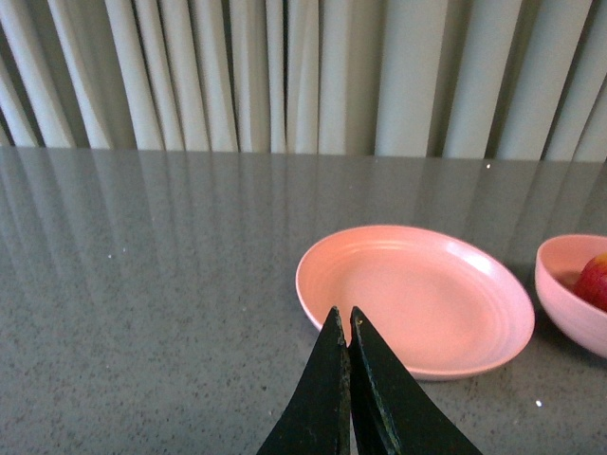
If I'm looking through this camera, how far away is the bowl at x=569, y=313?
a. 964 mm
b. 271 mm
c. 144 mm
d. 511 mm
b. 271 mm
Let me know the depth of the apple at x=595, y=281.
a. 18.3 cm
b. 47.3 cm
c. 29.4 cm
c. 29.4 cm
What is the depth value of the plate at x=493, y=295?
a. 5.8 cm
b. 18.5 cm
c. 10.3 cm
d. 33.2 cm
d. 33.2 cm
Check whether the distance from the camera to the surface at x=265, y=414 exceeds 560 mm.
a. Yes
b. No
b. No
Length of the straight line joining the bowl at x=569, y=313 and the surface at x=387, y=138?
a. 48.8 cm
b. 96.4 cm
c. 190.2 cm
a. 48.8 cm
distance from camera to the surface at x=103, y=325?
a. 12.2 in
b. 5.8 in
a. 12.2 in
